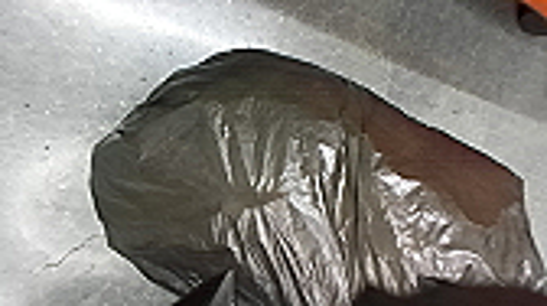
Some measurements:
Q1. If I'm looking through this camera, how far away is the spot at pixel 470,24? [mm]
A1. 556mm

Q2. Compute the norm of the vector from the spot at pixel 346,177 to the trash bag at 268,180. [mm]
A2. 50mm

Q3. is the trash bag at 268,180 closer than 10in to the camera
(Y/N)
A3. Y

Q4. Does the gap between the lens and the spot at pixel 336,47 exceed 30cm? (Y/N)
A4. Y

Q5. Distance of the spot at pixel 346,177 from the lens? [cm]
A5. 18.6cm

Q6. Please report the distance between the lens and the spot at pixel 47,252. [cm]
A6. 32.8cm

